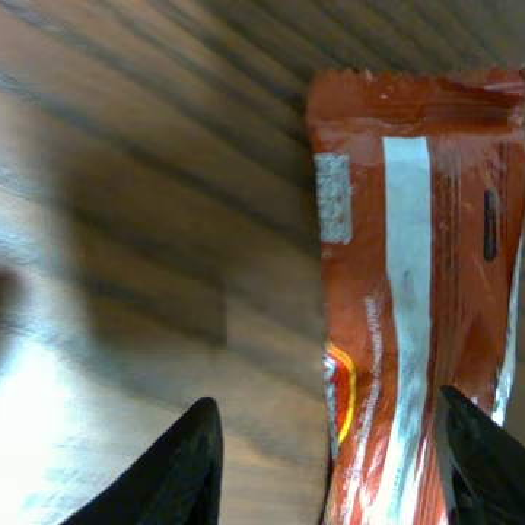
Is my end effector aligned on the orange packet at [416, 136] inside 0.03 m?
no
Distance from the jaw tips to the orange packet at [416, 136] along the approach axis, in meters?
0.038
